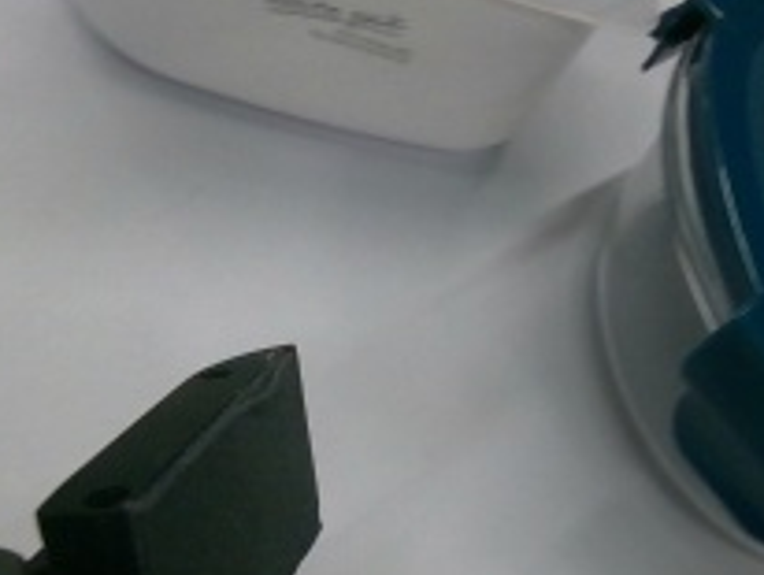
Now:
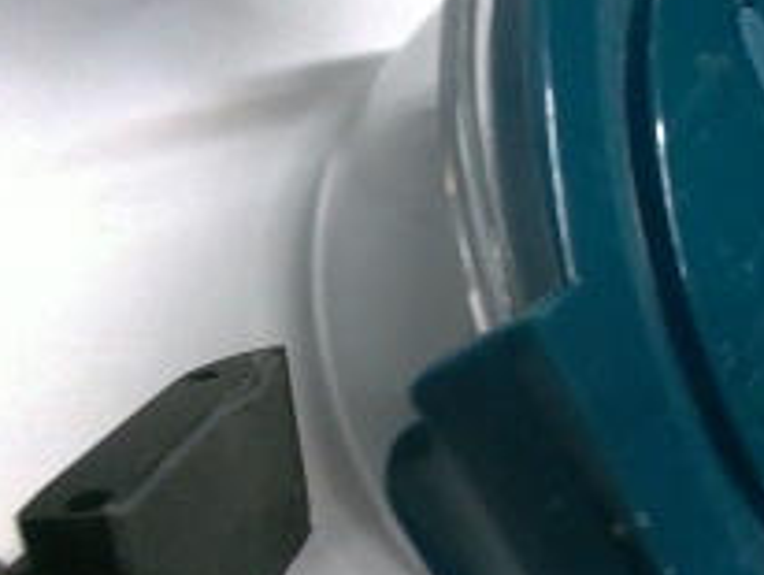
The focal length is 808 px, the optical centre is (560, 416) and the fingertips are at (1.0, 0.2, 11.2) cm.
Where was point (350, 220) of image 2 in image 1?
[620, 287]
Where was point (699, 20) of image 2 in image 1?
out of view
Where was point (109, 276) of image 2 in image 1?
[487, 350]
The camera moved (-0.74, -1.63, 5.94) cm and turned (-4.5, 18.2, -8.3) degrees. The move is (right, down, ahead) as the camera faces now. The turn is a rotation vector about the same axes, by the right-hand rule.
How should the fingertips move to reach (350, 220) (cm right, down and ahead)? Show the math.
In image 1: (620, 287)
Lens distortion: small
Corrected for the turn = (620, 287) rotated by (4.5, -18.2, 8.3) degrees = (383, 208)
Disparity in x = 383 − 350 = 33 px
Pixels from centre = 383 − 560 = -177 px
Depth = (focal length × move right − pixels from centre × move ahead) / disparity = (808 × (-0.74) − (-177) × 5.94) / 33 = (-597.92 − (-1051.38)) / 33 = 453.46 / 33 = 13.7 cm
Right of the camera = (x − centre x) × depth / focal length = (350 − 560) × 13.7 / 808 = -3.6 cm
Down from the camera = (y − centre y) × depth / focal length = (220 − 416) × 13.7 / 808 = -3.3 cm
Offset = (right, down, depth) − fingertips = (-3.6, -3.3, 13.7) − (1.0, 0.2, 11.2) = (-4.6, -3.5, 2.5) cm
Would closing now pinch that exact spot? no
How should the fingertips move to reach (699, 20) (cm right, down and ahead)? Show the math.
In image 1: out of view, so can't triangulate
Estimated depth ≈ 10.8 cm
Right of the camera = (x − centre x) × depth / focal length = (699 − 560) × 10.8 / 808 = 1.9 cm
Down from the camera = (y − centre y) × depth / focal length = (20 − 416) × 10.8 / 808 = -5.3 cm
Offset = (right, down, depth) − fingertips = (1.9, -5.3, 10.8) − (1.0, 0.2, 11.2) = (0.9, -5.5, -0.4) cm
Would closing now pinch that exact spot? no
